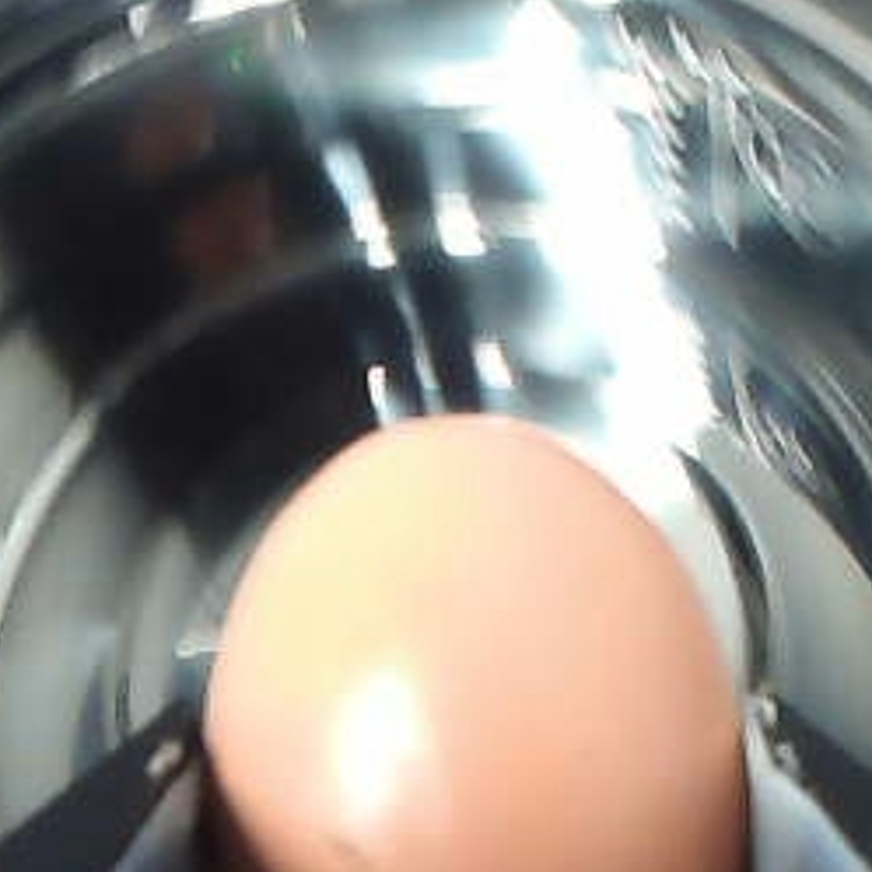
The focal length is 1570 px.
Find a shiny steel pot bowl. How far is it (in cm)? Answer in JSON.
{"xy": [355, 145], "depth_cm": 31.2}
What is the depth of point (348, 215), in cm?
32.6
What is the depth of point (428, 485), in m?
0.121
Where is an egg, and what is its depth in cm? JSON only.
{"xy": [478, 789], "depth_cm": 10.5}
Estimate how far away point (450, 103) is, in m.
0.299
